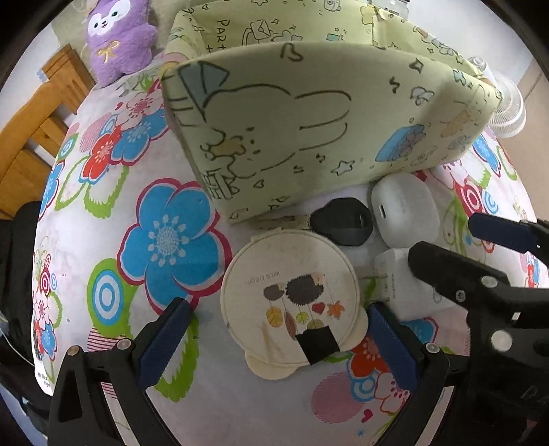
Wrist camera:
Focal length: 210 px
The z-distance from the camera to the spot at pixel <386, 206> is 110 mm.
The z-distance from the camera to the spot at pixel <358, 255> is 118 mm.
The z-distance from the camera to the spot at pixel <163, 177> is 133 mm.
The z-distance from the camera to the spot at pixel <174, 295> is 111 mm.
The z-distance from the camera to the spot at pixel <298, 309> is 102 mm.
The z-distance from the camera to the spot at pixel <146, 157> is 140 mm.
